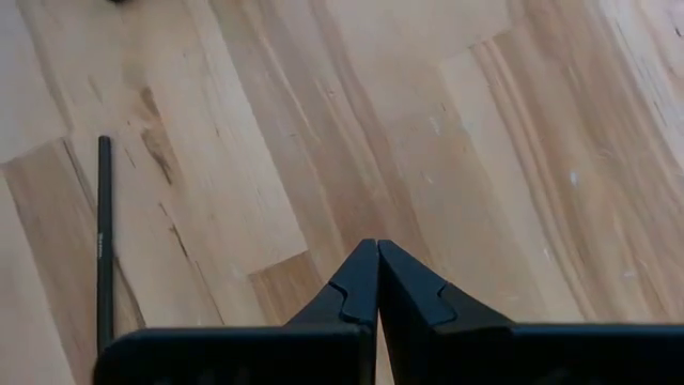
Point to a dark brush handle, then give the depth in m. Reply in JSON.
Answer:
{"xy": [104, 246], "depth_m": 0.169}

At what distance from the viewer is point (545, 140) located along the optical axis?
15.4 cm

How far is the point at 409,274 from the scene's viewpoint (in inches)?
3.13

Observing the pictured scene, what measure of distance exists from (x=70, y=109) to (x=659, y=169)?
0.281m

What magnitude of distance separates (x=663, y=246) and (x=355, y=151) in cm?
13.9

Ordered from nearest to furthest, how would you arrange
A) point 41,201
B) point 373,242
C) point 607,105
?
point 373,242
point 607,105
point 41,201

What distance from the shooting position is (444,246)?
0.512ft

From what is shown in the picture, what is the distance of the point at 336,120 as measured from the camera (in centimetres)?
16.3

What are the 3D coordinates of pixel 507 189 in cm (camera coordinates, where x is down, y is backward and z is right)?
(-0.2, -15.5, 7.0)

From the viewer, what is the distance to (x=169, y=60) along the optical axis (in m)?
0.172

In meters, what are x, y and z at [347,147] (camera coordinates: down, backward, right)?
(-0.022, -0.162, -0.001)

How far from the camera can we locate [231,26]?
170mm

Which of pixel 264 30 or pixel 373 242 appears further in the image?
pixel 264 30

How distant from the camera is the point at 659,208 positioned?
5.85 inches

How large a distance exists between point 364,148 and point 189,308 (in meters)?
0.113

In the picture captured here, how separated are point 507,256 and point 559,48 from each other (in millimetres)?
97

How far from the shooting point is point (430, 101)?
16.0cm

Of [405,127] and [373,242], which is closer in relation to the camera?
[373,242]
